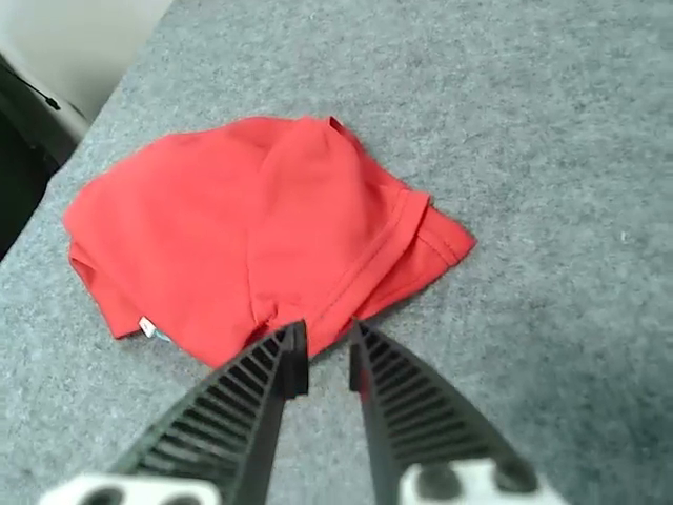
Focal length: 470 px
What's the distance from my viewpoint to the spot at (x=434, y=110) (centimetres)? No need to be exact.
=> 30
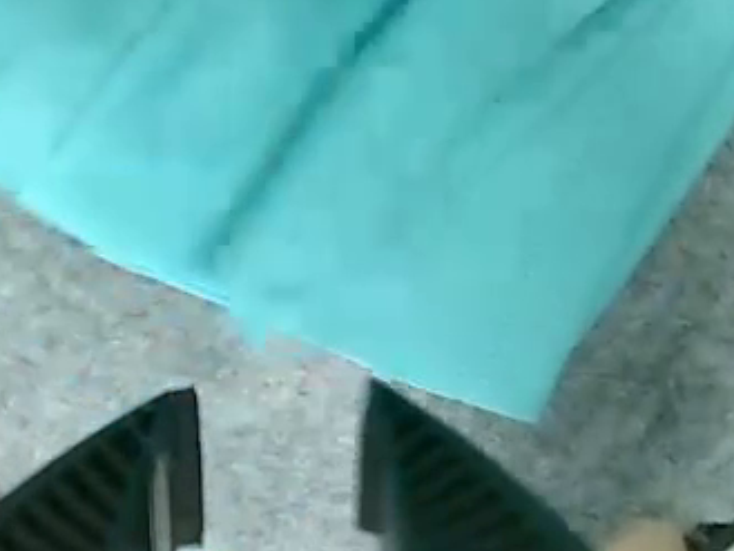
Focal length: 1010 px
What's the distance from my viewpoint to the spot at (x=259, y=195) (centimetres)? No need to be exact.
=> 20
